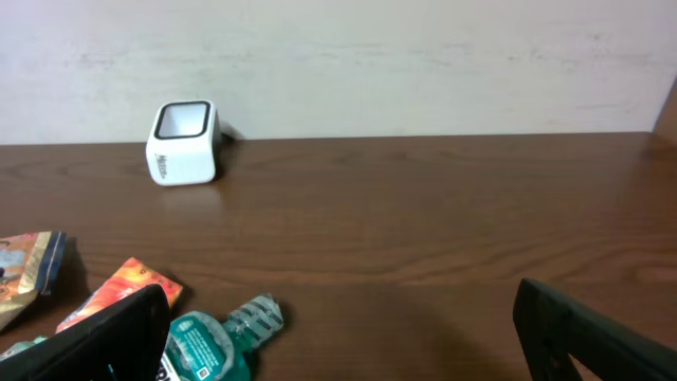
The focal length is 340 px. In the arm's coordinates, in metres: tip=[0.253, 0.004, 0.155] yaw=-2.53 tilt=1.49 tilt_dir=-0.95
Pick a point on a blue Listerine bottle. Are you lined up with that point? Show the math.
Blue Listerine bottle: at (207, 344)
Where the gripper would land, going straight down: below the image
Error right in the image ≈ -0.089 m
Error up in the image ≈ 0.078 m
Image right, in the arm's axes = (cos(yaw), sin(yaw)) = (cos(-2.53), sin(-2.53)) = (-0.819, -0.574)
Image up, in the arm's axes = (-sin(yaw), cos(yaw)) = (0.574, -0.819)
Move = error right × image right + error up × image up = -0.089 × (-0.819, -0.574) + 0.078 × (0.574, -0.819) = (0.118, -0.013) m
New position = tip + move = (0.253, 0.004) + (0.118, -0.013) = (0.371, -0.009) m
Length of the move = √(0.118² + (-0.013)²) = 0.119 m
Lined up (within 0.02 m)? 0.119 ≥ 0.02, so no
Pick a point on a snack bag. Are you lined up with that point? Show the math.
Snack bag: at (32, 250)
Where the gripper would land, going straight down: below the image
Error right in the image ≈ -0.285 m
Error up in the image ≈ 0.175 m
Image right, in the arm's axes = (cos(yaw), sin(yaw)) = (cos(-2.53), sin(-2.53)) = (-0.819, -0.574)
Image up, in the arm's axes = (-sin(yaw), cos(yaw)) = (0.574, -0.819)
Move = error right × image right + error up × image up = -0.285 × (-0.819, -0.574) + 0.175 × (0.574, -0.819) = (0.334, 0.020) m
New position = tip + move = (0.253, 0.004) + (0.334, 0.020) = (0.587, 0.024) m
Length of the move = √(0.334² + 0.020²) = 0.335 m
Lined up (within 0.02 m)? 0.335 ≥ 0.02, so no
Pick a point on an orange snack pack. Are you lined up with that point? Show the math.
Orange snack pack: at (132, 276)
Where the gripper would land, going straight down: below the image
Error right in the image ≈ -0.169 m
Error up in the image ≈ 0.137 m
Image right, in the arm's axes = (cos(yaw), sin(yaw)) = (cos(-2.53), sin(-2.53)) = (-0.819, -0.574)
Image up, in the arm's axes = (-sin(yaw), cos(yaw)) = (0.574, -0.819)
Move = error right × image right + error up × image up = -0.169 × (-0.819, -0.574) + 0.137 × (0.574, -0.819) = (0.217, -0.015) m
New position = tip + move = (0.253, 0.004) + (0.217, -0.015) = (0.470, -0.011) m
Length of the move = √(0.217² + (-0.015)²) = 0.218 m
Lined up (within 0.02 m)? 0.218 ≥ 0.02, so no
